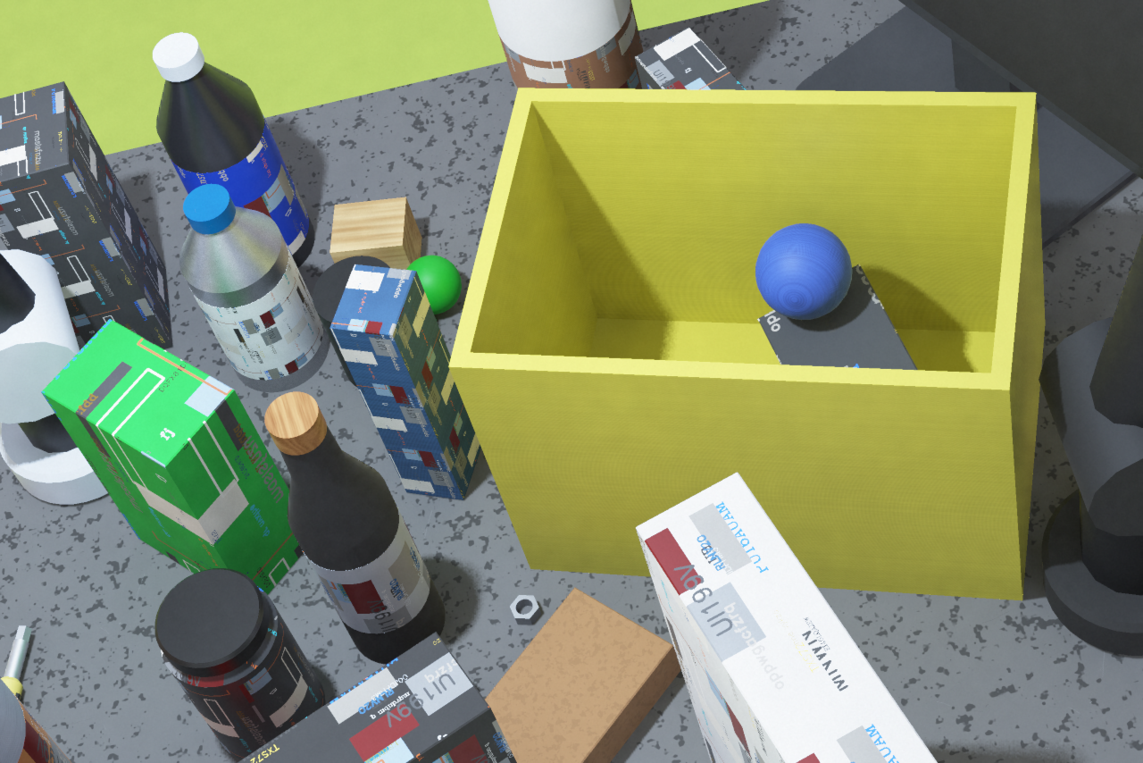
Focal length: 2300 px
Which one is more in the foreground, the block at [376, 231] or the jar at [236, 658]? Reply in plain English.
Between the block at [376, 231] and the jar at [236, 658], the one more in the foreground is the jar.
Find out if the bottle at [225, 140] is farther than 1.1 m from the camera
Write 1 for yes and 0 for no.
1
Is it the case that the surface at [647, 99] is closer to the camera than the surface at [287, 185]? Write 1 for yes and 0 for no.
1
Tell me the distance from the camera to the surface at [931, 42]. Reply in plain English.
The camera's distance to the surface at [931, 42] comes out to 1.60 m.
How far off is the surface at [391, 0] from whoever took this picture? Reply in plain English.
The camera's distance to the surface at [391, 0] comes out to 2.94 m.
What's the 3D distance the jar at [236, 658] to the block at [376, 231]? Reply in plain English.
The distance separating the jar at [236, 658] and the block at [376, 231] is roughly 0.37 m.
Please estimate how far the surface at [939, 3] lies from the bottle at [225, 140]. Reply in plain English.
The bottle at [225, 140] lies at a distance from the surface at [939, 3] of about 0.47 m.
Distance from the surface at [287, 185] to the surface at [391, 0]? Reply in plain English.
The 3D distance between the surface at [391, 0] and the surface at [287, 185] comes to 1.43 m.
